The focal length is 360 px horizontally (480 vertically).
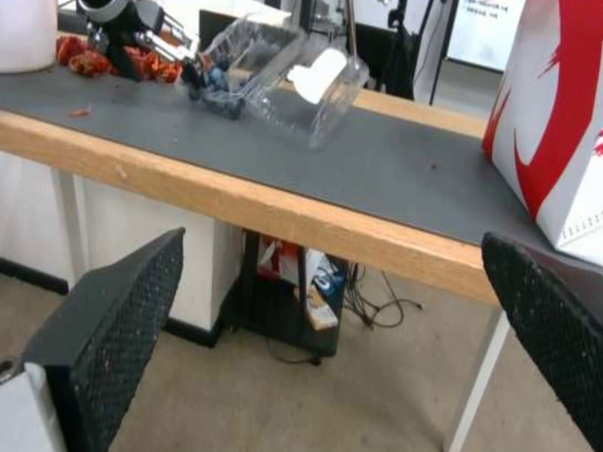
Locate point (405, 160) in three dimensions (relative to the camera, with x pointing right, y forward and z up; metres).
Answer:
(0.128, 0.440, 0.060)

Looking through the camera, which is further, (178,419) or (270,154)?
(178,419)

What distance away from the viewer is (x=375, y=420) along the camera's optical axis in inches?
46.15

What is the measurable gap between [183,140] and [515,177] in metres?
0.355

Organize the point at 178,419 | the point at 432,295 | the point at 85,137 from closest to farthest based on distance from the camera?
the point at 85,137 → the point at 178,419 → the point at 432,295

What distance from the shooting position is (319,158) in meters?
0.392

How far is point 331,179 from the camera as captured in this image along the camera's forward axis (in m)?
0.345

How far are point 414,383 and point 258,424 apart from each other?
597 mm

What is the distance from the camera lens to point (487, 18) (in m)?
2.334

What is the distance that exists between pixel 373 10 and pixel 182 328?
2.298 meters

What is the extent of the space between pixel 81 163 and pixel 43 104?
0.370 feet

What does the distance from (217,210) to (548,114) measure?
0.309 meters

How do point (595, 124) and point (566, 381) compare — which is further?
point (595, 124)

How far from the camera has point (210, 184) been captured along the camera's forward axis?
29.9 cm

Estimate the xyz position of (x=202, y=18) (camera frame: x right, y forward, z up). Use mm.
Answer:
(-208, 754, 329)

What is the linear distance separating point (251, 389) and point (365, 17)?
7.700 ft

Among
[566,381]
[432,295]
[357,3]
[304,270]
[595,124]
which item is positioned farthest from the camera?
[357,3]

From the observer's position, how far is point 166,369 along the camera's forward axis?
118.0cm

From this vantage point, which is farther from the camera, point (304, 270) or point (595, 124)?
point (304, 270)

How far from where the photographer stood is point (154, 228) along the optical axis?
3.873 feet

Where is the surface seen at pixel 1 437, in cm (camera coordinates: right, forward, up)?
(-5.0, 5.9, -2.6)

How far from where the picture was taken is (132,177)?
0.312 meters

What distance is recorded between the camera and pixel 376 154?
0.438m
